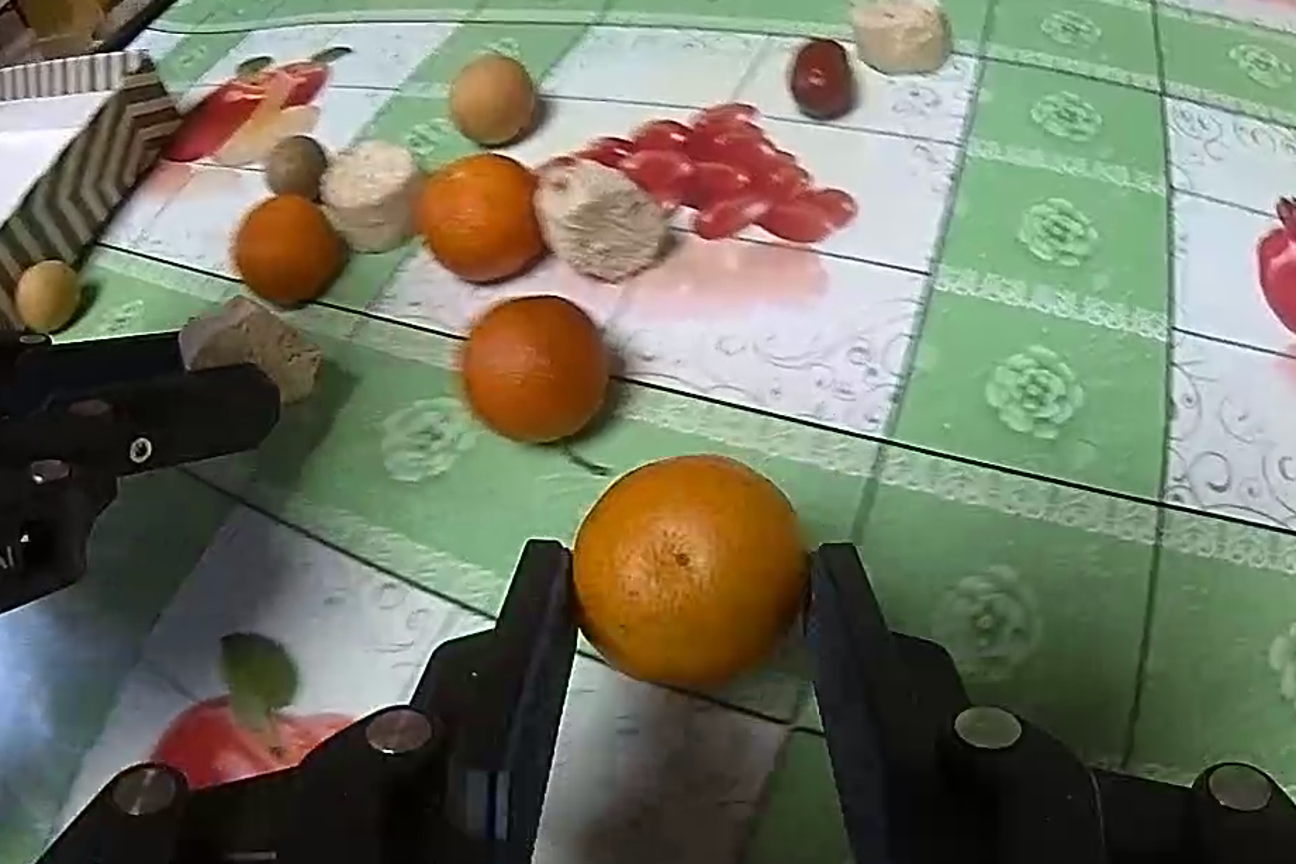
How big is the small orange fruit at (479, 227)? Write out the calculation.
Actual size: about 3.1 cm
Edges: (470, 156), (487, 282)
Apparent size = sqrt((487 - 470)^2 + (282 - 156)^2) = 127 px
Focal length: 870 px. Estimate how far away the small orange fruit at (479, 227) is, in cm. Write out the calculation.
Depth = focal length * actual size / apparent size = 870 * 3.1 / 127 = 21.2 cm
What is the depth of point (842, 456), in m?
0.17
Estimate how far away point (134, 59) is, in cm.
28.6
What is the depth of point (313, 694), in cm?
14.9
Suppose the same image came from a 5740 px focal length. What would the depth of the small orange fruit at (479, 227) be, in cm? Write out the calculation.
Depth = focal length * actual size / apparent size = 5740 * 3.1 / 127 = 140.1 cm
